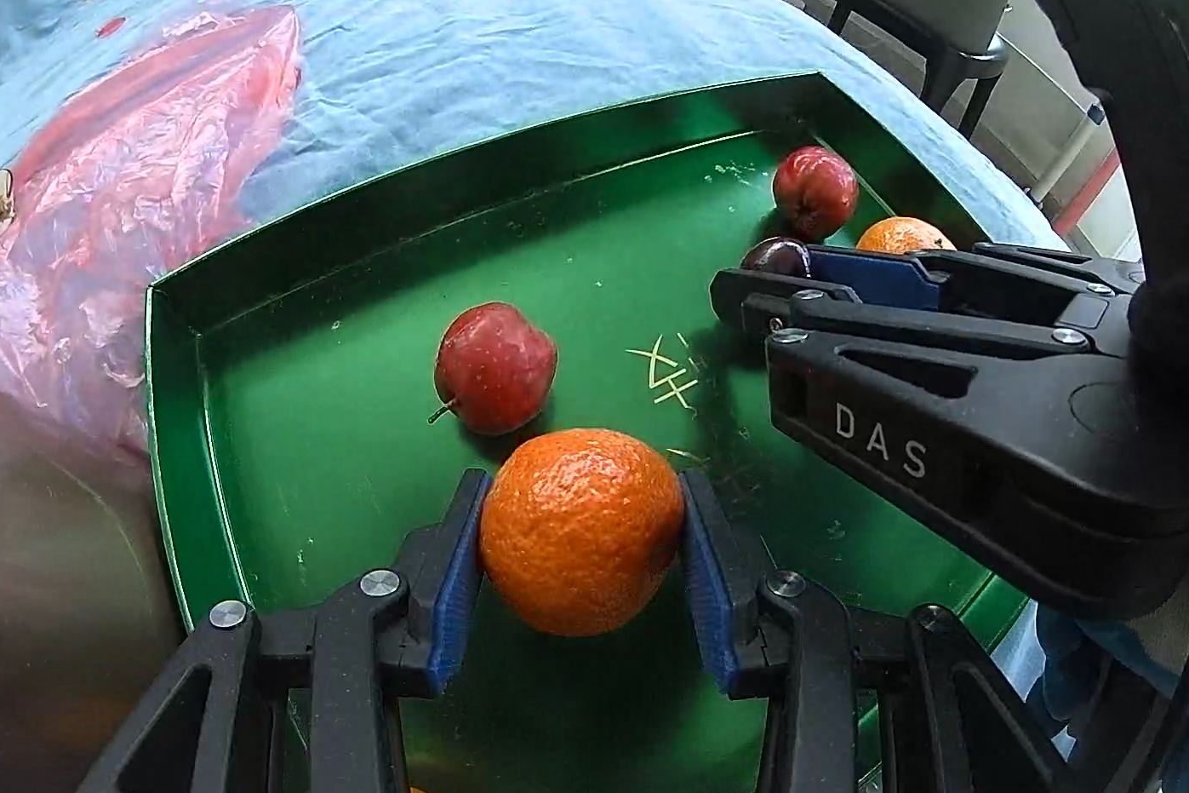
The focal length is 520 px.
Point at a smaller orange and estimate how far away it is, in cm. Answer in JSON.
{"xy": [895, 233], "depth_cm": 15.3}
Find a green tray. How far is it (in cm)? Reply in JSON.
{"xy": [602, 756], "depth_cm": 10.5}
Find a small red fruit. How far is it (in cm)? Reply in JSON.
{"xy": [498, 364], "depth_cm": 12.7}
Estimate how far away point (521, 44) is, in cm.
24.5
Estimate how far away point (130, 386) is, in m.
0.13
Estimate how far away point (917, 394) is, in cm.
6.3
